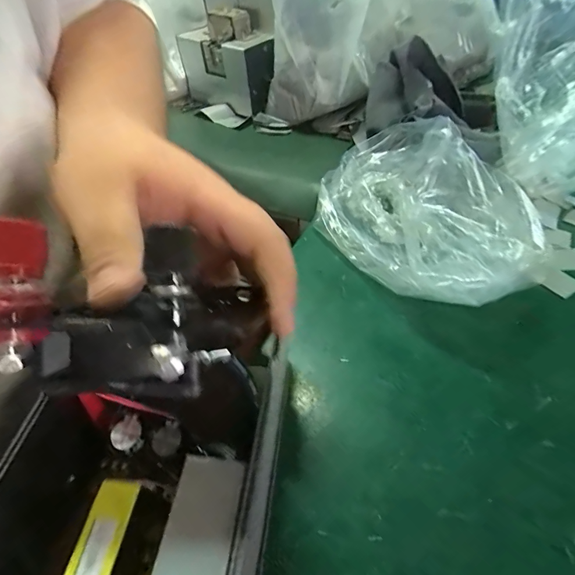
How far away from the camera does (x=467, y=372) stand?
21.5 centimetres

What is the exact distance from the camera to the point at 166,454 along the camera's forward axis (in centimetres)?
15.1

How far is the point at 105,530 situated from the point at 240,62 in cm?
44.5

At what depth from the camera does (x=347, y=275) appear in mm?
269

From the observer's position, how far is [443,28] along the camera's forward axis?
18.46 inches

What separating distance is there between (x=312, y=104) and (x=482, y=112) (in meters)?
0.196

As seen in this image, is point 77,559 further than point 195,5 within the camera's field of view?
No

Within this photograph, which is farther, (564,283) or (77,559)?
(564,283)

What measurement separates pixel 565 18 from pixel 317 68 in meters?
0.243

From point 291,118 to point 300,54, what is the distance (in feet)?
0.209

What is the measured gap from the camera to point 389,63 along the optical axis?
0.374m

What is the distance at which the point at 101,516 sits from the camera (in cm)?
12.1

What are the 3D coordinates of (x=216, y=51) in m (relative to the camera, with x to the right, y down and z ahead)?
(-0.086, -0.283, 0.425)

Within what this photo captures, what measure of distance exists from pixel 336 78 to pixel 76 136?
32.1cm

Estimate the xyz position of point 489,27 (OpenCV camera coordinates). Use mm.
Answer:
(265, -342, 465)

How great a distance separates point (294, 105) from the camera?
1.336 feet

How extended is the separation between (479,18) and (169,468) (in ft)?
2.045

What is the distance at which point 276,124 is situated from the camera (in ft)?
1.421

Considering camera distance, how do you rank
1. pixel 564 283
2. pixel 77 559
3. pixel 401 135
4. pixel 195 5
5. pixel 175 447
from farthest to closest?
pixel 195 5 → pixel 401 135 → pixel 564 283 → pixel 175 447 → pixel 77 559

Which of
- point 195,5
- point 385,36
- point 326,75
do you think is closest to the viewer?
point 326,75

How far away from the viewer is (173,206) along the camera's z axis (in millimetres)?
155

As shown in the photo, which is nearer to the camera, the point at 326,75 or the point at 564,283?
the point at 564,283

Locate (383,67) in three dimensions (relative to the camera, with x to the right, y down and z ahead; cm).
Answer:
(10.3, -23.5, 37.8)
